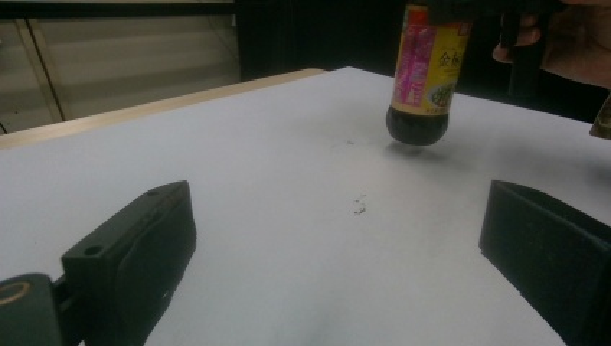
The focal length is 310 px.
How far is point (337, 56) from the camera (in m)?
1.084
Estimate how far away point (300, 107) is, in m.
0.467
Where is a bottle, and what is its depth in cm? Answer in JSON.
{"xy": [434, 43], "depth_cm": 28.2}
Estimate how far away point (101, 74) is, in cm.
136.5
